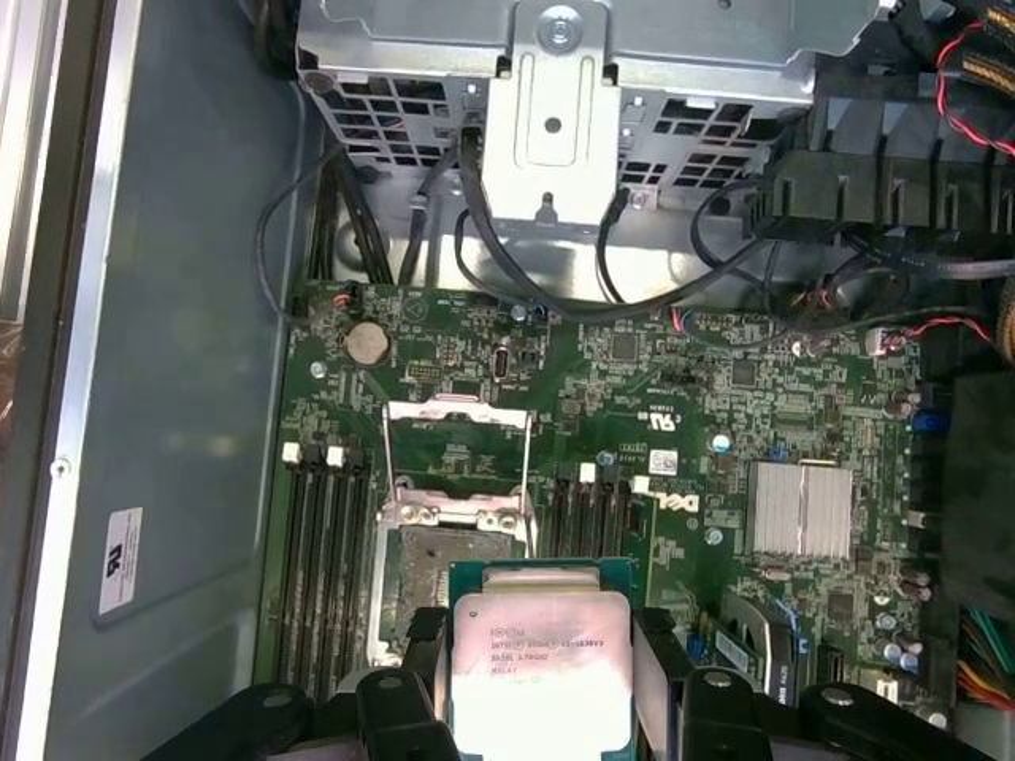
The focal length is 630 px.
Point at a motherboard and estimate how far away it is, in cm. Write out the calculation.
Location: (460, 427)
Endpoints: (272, 488), (907, 505)
Size in pixels = sqrt((907 - 272)^2 + (505 - 488)^2) = 635 px
Physical size ≈ 30.0 cm
Depth = focal length * physical size / size in pixels = 630 * 30.0 / 635 = 29.8 cm
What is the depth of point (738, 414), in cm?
29.9
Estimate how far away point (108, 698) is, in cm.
19.1
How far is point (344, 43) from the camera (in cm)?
23.3
